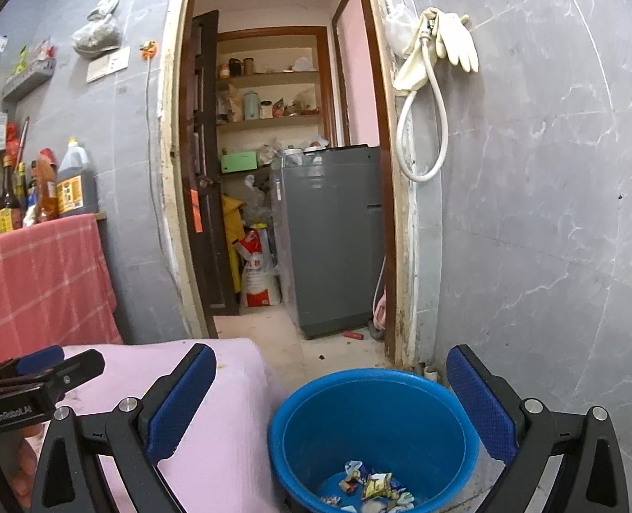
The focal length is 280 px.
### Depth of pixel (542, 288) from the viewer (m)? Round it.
Somewhere near 0.45 m.

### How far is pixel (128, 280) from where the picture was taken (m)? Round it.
That's 0.72 m.

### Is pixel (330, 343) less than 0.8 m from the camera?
No.

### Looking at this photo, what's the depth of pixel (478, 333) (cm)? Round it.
69 cm.

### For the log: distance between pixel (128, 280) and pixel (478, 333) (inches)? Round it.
About 42 in apart.

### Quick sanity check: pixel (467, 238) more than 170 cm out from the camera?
No.

